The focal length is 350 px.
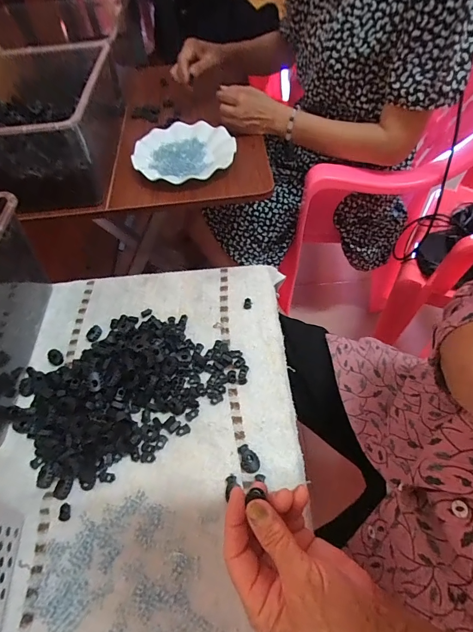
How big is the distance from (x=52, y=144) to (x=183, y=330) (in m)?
0.413

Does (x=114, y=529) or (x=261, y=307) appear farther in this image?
(x=261, y=307)

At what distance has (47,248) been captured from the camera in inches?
28.56

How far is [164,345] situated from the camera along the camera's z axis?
16.97 inches

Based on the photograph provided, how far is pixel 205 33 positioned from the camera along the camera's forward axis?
1.583 meters

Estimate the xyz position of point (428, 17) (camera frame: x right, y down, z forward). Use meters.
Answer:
(0.272, -0.422, 0.493)

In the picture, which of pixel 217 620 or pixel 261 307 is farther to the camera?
pixel 261 307

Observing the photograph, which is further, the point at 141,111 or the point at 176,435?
the point at 141,111

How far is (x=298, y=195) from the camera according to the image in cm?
76.4

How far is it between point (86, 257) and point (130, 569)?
623mm

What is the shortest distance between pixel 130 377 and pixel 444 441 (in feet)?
1.049

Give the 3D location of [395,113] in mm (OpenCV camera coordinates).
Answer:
(261, -332, 571)

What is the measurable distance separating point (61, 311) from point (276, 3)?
1067mm

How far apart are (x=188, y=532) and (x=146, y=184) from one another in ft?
1.766

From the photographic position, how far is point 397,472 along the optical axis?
36.5cm

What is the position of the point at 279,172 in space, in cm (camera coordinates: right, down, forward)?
(10.0, -33.6, 81.3)

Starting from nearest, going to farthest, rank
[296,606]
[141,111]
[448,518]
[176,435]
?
[296,606]
[448,518]
[176,435]
[141,111]

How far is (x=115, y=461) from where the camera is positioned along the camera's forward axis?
371mm

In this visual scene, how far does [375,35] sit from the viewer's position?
540 millimetres

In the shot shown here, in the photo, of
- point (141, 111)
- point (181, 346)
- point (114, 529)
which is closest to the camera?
point (114, 529)

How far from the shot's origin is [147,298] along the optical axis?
50.0 cm

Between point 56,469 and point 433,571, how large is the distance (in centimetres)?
38.0

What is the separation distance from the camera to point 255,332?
0.457m
